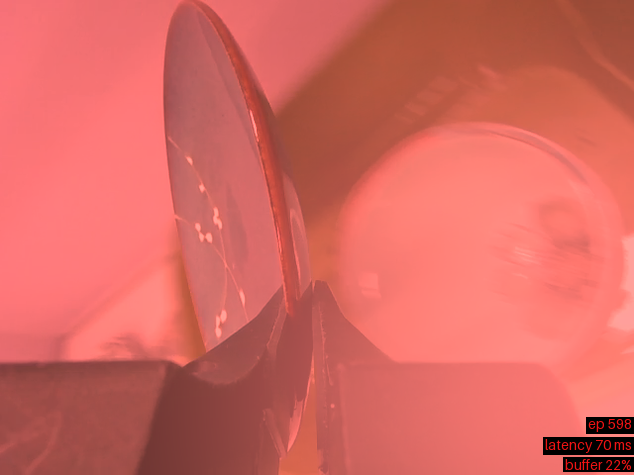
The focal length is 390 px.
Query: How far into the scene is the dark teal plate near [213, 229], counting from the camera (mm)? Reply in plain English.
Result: The distance from the camera to the dark teal plate near [213, 229] is 237mm.
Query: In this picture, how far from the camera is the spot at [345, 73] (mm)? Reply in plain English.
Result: The photo places the spot at [345, 73] at a depth of 314mm.
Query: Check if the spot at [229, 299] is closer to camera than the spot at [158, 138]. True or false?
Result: True.
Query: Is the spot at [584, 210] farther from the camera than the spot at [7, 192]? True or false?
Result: False.
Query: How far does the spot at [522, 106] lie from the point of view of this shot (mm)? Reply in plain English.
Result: The range from the camera to the spot at [522, 106] is 342mm.
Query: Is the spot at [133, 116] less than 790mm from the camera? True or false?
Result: True.
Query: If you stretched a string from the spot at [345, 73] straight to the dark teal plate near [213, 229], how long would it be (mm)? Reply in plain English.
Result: The direct distance between the spot at [345, 73] and the dark teal plate near [213, 229] works out to 172mm.
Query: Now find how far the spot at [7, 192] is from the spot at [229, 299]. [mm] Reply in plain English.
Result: The Euclidean distance from the spot at [229, 299] to the spot at [7, 192] measures 449mm.
